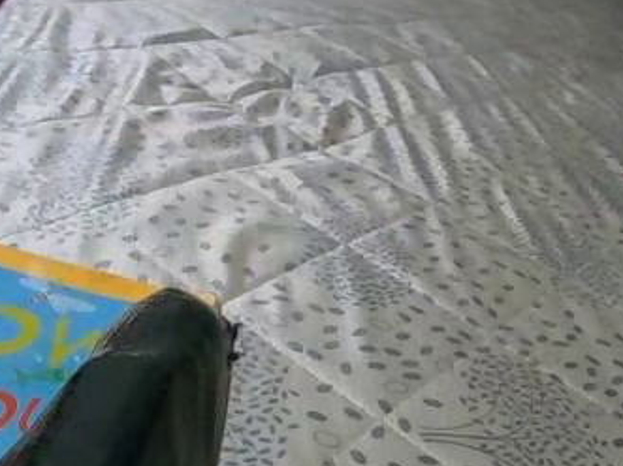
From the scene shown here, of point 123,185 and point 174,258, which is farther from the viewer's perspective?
point 123,185

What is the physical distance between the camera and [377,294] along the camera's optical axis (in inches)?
15.89

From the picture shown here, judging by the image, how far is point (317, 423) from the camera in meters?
0.312

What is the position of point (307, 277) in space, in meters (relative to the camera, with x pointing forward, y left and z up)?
(0.404, 0.001, -0.024)

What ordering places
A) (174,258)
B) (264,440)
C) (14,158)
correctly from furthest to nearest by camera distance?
(14,158) > (174,258) > (264,440)

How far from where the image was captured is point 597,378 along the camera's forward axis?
377 mm

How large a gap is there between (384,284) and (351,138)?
0.621ft

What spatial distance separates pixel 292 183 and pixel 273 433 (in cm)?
21.9

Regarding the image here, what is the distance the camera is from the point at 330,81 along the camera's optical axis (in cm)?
67.0

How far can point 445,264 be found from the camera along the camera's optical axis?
1.461 feet

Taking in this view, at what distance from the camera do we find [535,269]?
0.464 metres

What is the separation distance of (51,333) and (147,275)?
71 millimetres

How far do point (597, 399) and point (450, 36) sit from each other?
0.619 metres

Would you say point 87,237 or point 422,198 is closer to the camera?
point 87,237

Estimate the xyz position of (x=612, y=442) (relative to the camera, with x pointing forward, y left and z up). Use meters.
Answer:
(0.338, -0.141, -0.098)

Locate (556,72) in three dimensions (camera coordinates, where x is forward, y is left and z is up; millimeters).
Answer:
(882, -287, 187)

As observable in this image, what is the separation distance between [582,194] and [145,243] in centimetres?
35.3

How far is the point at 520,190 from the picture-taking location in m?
0.564

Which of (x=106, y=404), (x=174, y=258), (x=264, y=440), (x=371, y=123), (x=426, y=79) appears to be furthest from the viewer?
(x=426, y=79)

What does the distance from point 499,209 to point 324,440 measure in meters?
0.274

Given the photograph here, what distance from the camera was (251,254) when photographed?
1.349ft

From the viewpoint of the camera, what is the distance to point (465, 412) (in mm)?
336

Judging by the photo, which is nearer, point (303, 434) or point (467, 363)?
point (303, 434)
